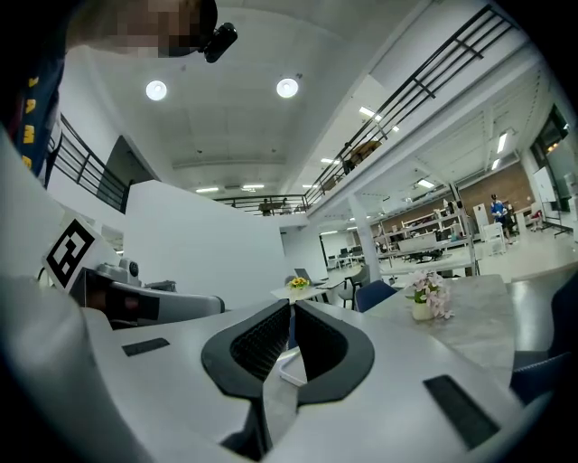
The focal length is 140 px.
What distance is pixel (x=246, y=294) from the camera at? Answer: 2.45 meters.
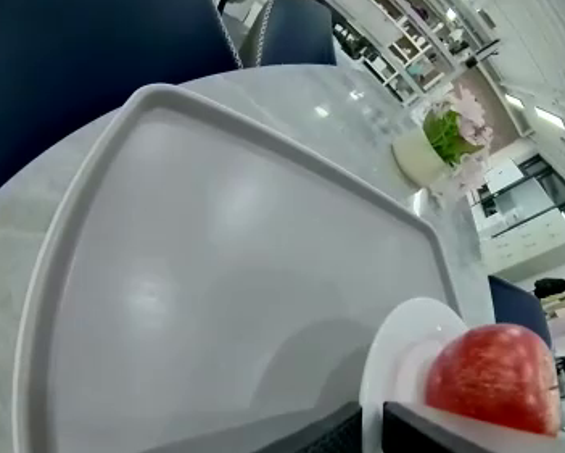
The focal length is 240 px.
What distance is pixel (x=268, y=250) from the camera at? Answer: 0.18 meters.
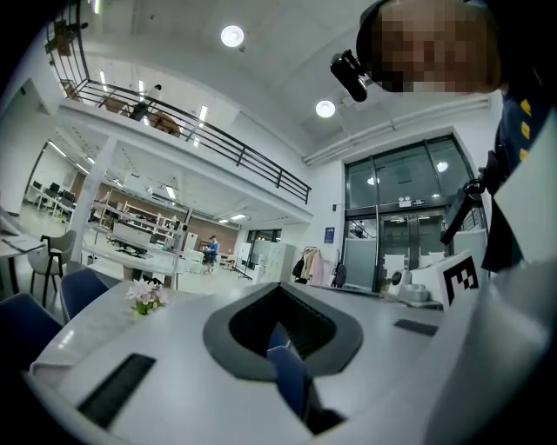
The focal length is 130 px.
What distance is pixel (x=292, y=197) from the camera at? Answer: 3.86 meters.
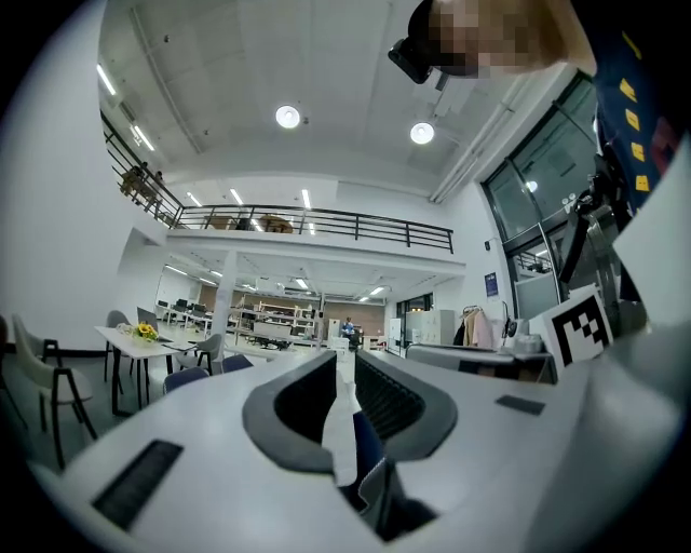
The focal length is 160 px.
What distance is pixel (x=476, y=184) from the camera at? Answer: 3.23 meters.
